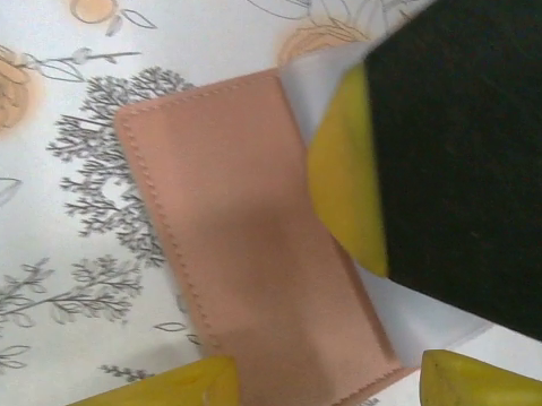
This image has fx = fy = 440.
From the wrist camera view, how far is the tan leather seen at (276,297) from the fingertips (m)? Just the number.
=> 0.040
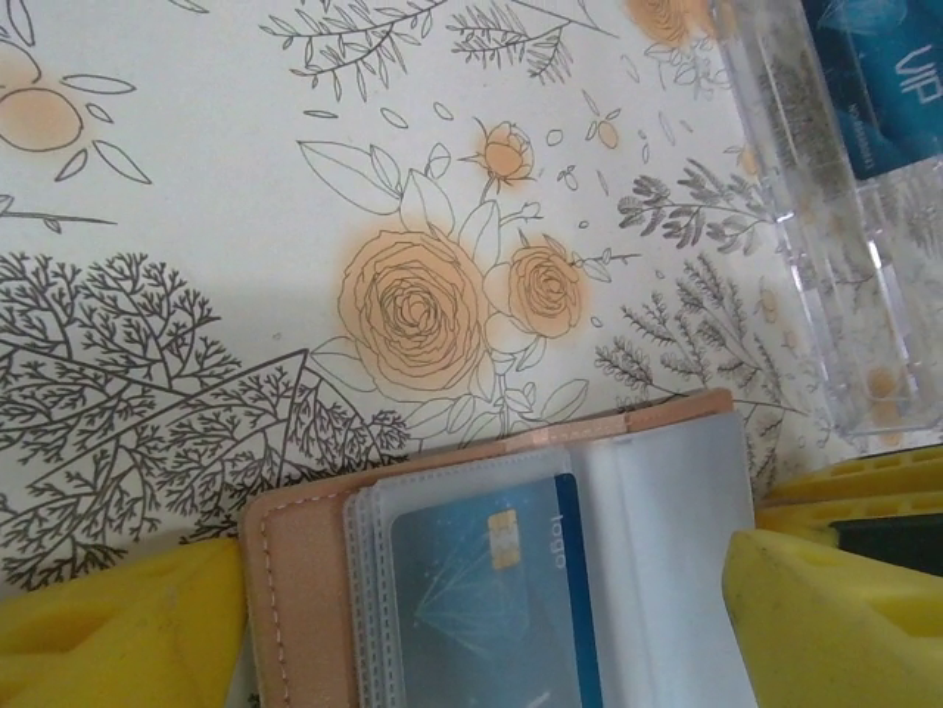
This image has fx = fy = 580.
From the wrist camera view, how far is the flowered table cloth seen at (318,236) from the fingertips (m)? Just the number.
=> 0.076
